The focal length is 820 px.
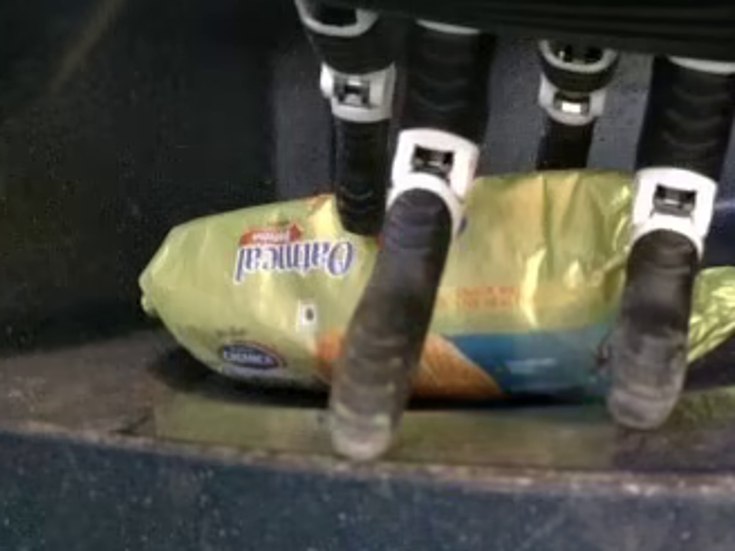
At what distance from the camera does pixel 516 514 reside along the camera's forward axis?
0.085m

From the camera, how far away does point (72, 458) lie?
0.412 ft

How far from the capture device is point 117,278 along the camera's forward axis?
0.273 metres

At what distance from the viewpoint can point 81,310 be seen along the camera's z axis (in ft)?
0.851

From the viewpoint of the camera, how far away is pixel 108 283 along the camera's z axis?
270mm

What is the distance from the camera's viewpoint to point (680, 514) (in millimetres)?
76

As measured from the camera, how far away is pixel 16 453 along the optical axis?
0.135m

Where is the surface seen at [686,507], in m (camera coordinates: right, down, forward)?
(0.031, 0.024, 0.075)

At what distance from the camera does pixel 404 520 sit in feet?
0.306

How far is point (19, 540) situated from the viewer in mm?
141

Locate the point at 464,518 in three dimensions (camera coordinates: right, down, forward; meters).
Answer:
(0.010, 0.027, 0.089)
